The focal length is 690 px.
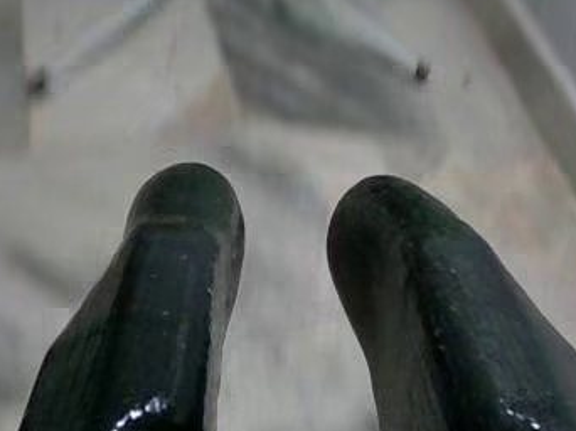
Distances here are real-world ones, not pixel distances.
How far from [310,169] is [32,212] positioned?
14.56 inches

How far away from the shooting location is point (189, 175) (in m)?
0.091

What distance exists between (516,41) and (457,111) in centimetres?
17.0

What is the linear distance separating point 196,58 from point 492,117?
478 millimetres

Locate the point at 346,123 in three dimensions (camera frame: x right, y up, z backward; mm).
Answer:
(85, 135, -1008)

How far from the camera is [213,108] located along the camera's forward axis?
0.956 meters

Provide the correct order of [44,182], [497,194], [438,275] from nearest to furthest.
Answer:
1. [438,275]
2. [44,182]
3. [497,194]

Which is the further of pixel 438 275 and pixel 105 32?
pixel 105 32

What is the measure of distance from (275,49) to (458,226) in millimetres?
1003

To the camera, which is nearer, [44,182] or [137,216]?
[137,216]

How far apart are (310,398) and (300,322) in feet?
0.287

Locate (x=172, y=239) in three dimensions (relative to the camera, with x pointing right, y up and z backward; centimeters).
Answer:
(-1.2, -0.3, -7.4)

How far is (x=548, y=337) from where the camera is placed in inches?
2.62

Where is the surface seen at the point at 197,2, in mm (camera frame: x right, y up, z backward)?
(-143, 339, -1060)

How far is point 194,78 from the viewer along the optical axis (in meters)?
0.976

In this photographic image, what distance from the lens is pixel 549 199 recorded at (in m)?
1.046

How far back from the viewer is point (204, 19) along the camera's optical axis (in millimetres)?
1043

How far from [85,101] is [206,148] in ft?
0.582

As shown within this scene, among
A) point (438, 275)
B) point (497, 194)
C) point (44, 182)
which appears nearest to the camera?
point (438, 275)

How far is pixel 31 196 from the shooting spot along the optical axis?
0.824 m

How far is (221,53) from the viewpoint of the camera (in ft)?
3.334

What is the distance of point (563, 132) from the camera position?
1067mm
